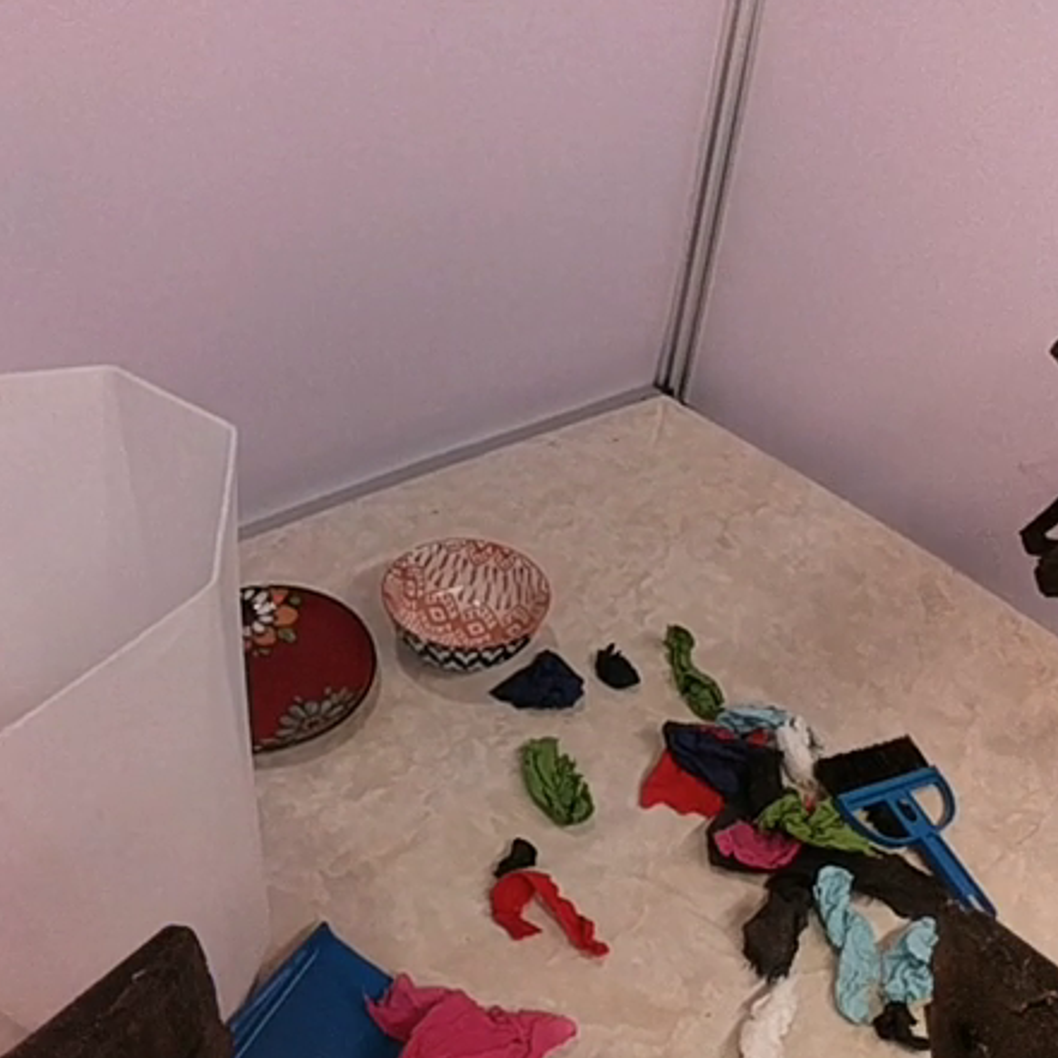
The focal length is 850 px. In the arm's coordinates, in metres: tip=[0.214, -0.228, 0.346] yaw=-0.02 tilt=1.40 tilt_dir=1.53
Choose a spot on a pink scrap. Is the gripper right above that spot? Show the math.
Pink scrap: at (761, 850)
Where the gripper would land: below the image
Gap right in the image ≈ 0.160 m
Gap up in the image ≈ 0.244 m
Image right, in the arm's axes = (cos(yaw), sin(yaw)) = (cos(-0.02), sin(-0.02)) = (1.000, -0.020)
Image up, in the arm's axes = (-sin(yaw), cos(yaw)) = (0.020, 1.000)
Move = gap right × image right + gap up × image up = 0.160 × (1.000, -0.020) + 0.244 × (0.020, 1.000) = (0.165, 0.241) m
New position = tip + move = (0.214, -0.228) + (0.165, 0.241) = (0.379, 0.013) m
Distance to move = √(0.165² + 0.241²) = 0.292 m
Lined up (within 0.02 m)? 0.292 ≥ 0.02, so no
